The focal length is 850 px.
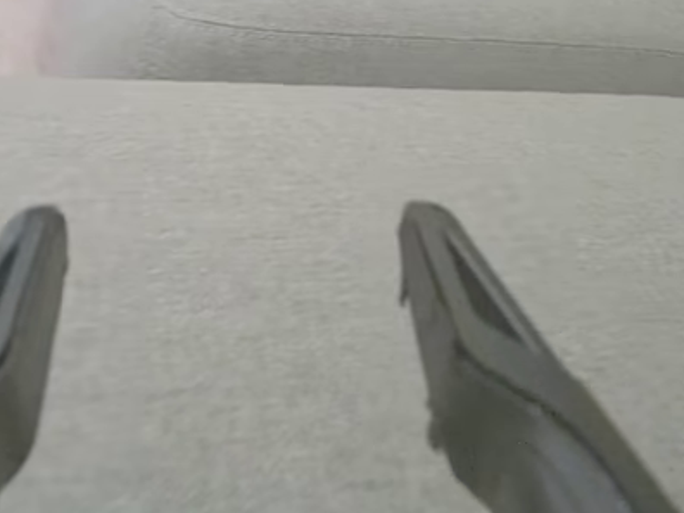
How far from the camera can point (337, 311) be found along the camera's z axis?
0.801 ft

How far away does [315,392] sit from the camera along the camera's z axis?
219 mm

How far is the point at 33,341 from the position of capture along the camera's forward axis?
86 mm

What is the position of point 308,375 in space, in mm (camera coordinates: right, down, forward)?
(-9, 30, 224)

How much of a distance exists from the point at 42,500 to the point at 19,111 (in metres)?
0.182

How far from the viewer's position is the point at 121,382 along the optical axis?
0.684 ft

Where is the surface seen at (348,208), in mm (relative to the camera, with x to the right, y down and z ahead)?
(2, -17, 289)

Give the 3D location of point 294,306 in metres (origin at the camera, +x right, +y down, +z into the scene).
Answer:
(-0.014, 0.014, 0.243)

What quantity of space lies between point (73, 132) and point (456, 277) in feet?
0.790

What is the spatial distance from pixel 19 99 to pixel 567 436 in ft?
0.981

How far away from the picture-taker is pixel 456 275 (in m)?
0.098

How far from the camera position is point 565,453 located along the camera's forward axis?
7.7 cm

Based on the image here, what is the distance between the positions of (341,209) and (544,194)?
0.271 feet

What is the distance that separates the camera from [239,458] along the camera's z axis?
0.652 feet

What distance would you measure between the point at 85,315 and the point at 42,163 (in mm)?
83

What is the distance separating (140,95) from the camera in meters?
0.347

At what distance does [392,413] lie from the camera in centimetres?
21.9
